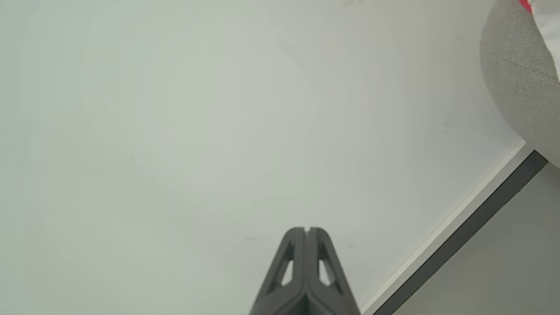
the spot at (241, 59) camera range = 535 mm
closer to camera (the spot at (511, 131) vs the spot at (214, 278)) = The spot at (511, 131)
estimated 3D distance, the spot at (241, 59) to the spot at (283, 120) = 103 mm
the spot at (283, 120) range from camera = 567 mm
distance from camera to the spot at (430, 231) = 640 mm
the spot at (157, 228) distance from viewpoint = 641 mm
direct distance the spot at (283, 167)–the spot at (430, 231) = 305 mm
